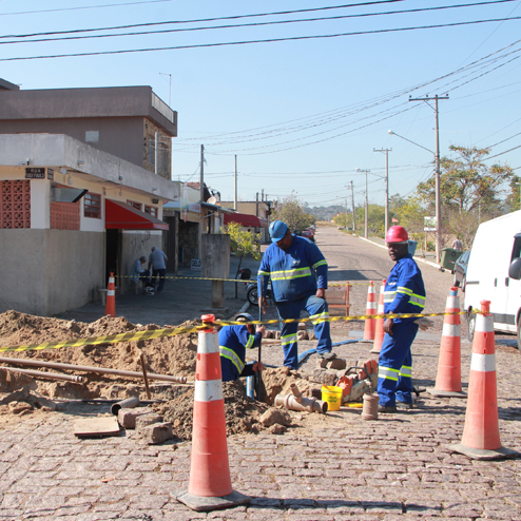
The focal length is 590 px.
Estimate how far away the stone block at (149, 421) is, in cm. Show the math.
Edges: (135, 427), (162, 417)
True size ≈ 23.6 cm
Apparent size = √((162 − 135)² + (427 − 417)²) = 29 px
Distance from the camera = focal length × true size ÷ apparent size = 590 × 23.6 ÷ 29 = 480.1 cm
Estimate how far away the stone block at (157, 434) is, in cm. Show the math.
Edges: (141, 433), (172, 433)
True size ≈ 24.1 cm
Apparent size = 172 − 141 = 31 px
Distance from the camera = focal length × true size ÷ apparent size = 590 × 24.1 ÷ 31 = 458.7 cm
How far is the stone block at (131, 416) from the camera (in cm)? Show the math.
Edges: (117, 414), (151, 412)
True size ≈ 28.5 cm
Apparent size = √((151 − 117)² + (414 − 412)²) = 34 px
Distance from the camera = focal length × true size ÷ apparent size = 590 × 28.5 ÷ 34 = 494.6 cm
